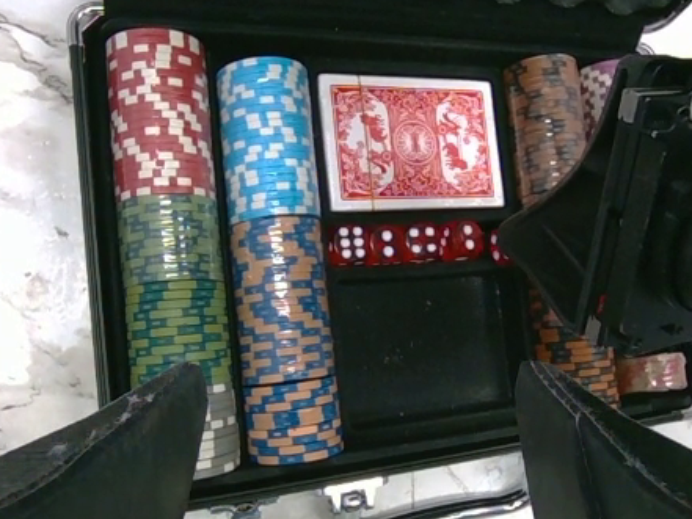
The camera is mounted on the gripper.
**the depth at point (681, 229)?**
roughly 20.2 cm

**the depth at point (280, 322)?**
roughly 27.6 cm

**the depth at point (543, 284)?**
roughly 27.7 cm

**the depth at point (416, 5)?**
roughly 32.1 cm

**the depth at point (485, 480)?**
roughly 33.9 cm

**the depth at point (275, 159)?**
roughly 28.4 cm

